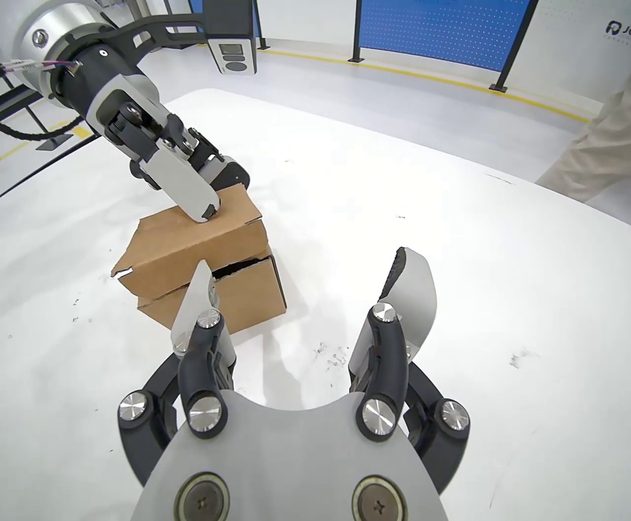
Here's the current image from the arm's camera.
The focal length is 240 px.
I'd like the distance from the camera to point [363, 47].
228.3 centimeters
If I'm looking through this camera, how far away is point [439, 130]?
150.5 centimeters
camera to point [397, 349] longer than camera to point [483, 12]? Reply YES or NO.
NO
Estimate the distance between the camera and point [135, 313].
22.0 centimeters
I'd like the distance from the camera to point [375, 195].
28.2 centimeters
In this picture, how far from the camera is point [75, 83]?
14.9 centimeters
Can you measure point [397, 349] to point [75, 83]?
24.6 centimeters
